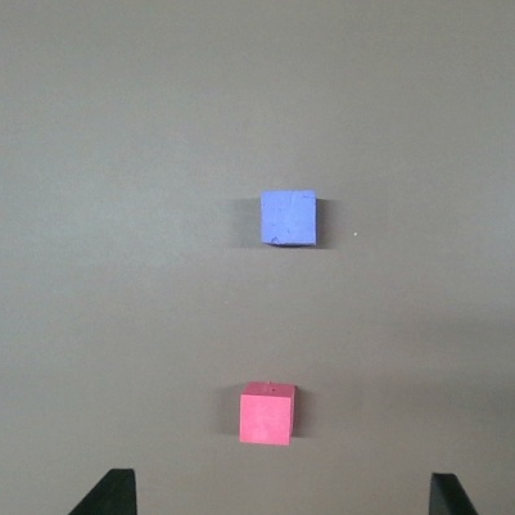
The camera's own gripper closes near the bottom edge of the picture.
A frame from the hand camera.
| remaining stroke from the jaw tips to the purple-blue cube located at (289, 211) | 416 mm |
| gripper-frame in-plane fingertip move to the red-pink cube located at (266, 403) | Left by 47 mm, down by 81 mm |
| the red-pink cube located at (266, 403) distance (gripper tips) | 429 mm |
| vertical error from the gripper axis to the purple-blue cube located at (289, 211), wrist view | Up by 143 mm |
